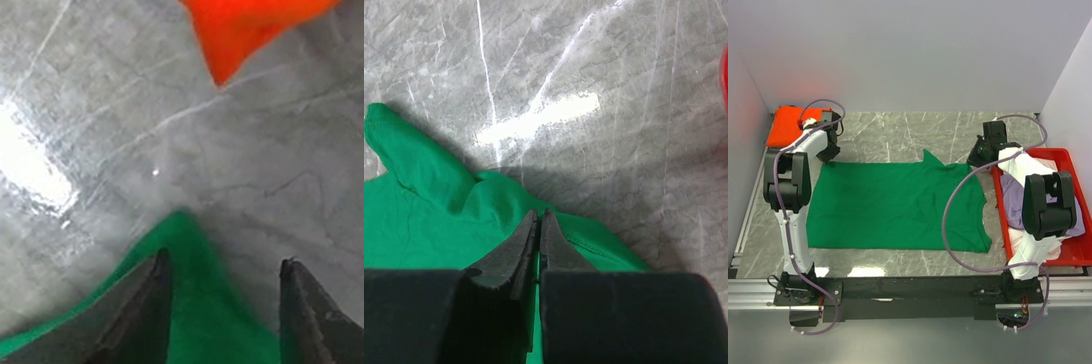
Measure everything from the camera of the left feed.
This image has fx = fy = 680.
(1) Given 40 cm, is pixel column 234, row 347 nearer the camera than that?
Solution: yes
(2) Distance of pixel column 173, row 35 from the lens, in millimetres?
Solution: 147 mm.
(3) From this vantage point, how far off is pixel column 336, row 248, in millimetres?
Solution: The depth is 156 mm.
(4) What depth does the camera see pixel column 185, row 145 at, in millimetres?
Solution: The camera is 153 mm from pixel column 185, row 145.
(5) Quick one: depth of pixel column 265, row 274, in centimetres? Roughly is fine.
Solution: I'd estimate 16 cm.
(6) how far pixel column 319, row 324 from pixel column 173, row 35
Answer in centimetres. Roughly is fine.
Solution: Looks like 7 cm.
